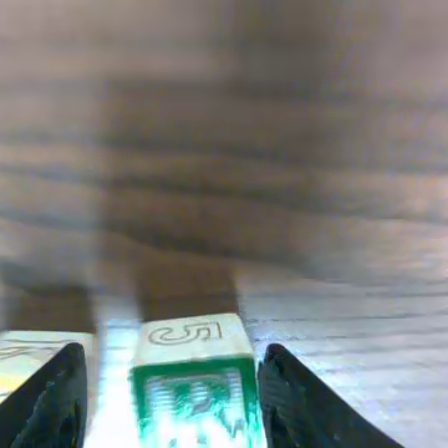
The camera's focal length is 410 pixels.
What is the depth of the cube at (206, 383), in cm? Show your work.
Real size ≈ 2.6 cm
Opposite edges: (134, 392), (255, 378)
Size in the image = √((255 - 134)² + (392 - 378)²) = 122 px
Depth = focal length · real size / size in the image = 410 · 2.6 / 122 = 8.7 cm
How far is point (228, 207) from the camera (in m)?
0.113
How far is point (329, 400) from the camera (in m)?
0.067
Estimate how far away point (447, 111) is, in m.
0.108
